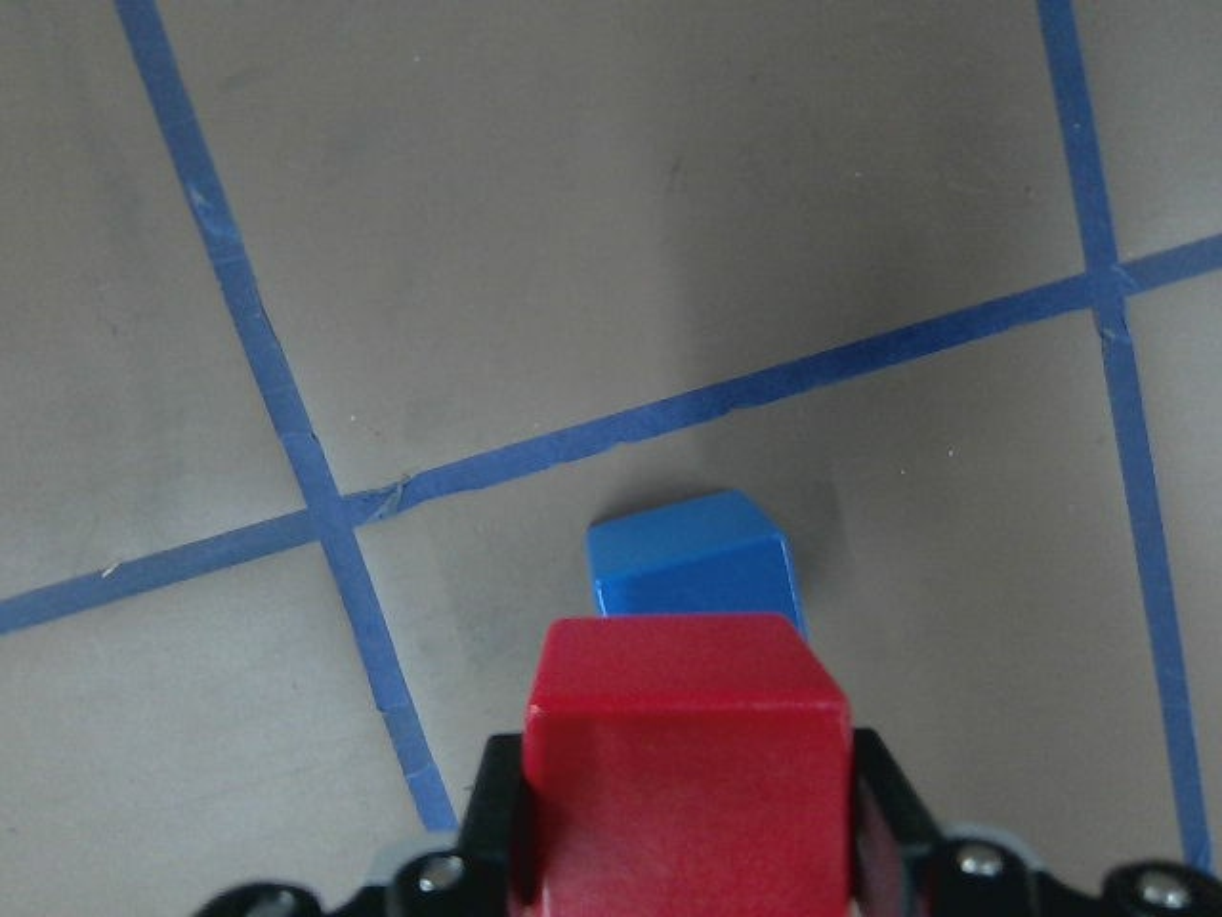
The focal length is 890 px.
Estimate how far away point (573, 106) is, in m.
0.240
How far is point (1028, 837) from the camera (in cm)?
29.3
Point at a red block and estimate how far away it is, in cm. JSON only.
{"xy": [690, 753], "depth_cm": 13.3}
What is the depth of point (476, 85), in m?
0.237
